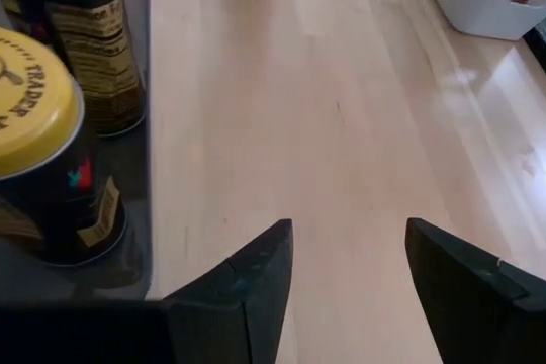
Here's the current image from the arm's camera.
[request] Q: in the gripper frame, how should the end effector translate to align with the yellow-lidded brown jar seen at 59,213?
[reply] 10.5 cm to the left and 0.2 cm up should do it.
